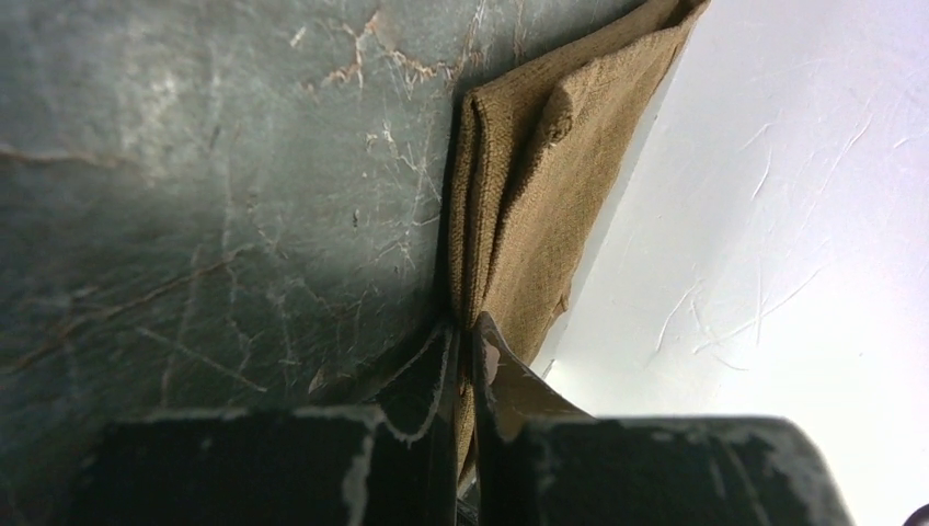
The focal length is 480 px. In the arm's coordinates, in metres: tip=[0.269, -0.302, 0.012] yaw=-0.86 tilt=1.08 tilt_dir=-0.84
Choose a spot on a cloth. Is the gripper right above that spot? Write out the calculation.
Cloth: pixel (550, 119)
Going straight down, the gripper lands at: (449, 316)
Offset right in the image ≈ 0.031 m
Offset up in the image ≈ 0.058 m
Image right, in the arm's axes = (cos(yaw), sin(yaw)) = (cos(-0.86), sin(-0.86)) = (0.652, -0.758)
Image up, in the arm's axes = (-sin(yaw), cos(yaw)) = (0.758, 0.652)
Move = offset right × image right + offset up × image up = 0.031 × (0.652, -0.758) + 0.058 × (0.758, 0.652) = (0.064, 0.014) m
Goal = tip + move = (0.269, -0.302) + (0.064, 0.014) = (0.333, -0.288) m
Length of the move = √(0.064² + 0.014²) = 0.066 m
Lined up (within 0.02 m)? 0.066 ≥ 0.02, so no
